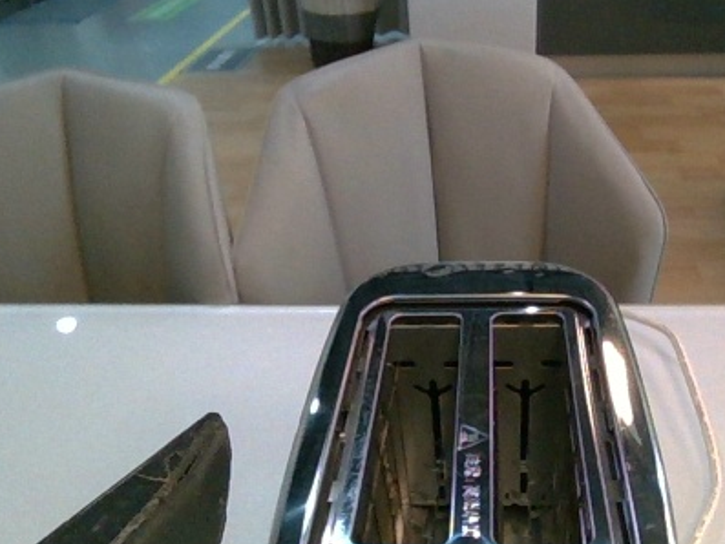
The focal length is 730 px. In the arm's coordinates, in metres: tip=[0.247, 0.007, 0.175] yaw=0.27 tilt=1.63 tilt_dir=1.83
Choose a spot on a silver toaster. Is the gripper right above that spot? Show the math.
Silver toaster: pixel (468, 475)
Spot straight below the gripper: below the picture
Gap right in the picture ≈ -0.011 m
Gap up in the picture ≈ 0.140 m
Picture right, in the arm's axes = (cos(yaw), sin(yaw)) = (cos(0.27), sin(0.27)) = (0.964, 0.267)
Picture up, in the arm's axes = (-sin(yaw), cos(yaw)) = (-0.267, 0.964)
Move = gap right × picture right + gap up × picture up = -0.011 × (0.964, 0.267) + 0.140 × (-0.267, 0.964) = (-0.048, 0.132) m
Target = tip + move = (0.247, 0.007) + (-0.048, 0.132) = (0.199, 0.139) m
Distance to move = √((-0.048)² + 0.132²) = 0.140 m
Lined up (within 0.02 m)? 0.140 ≥ 0.02, so no
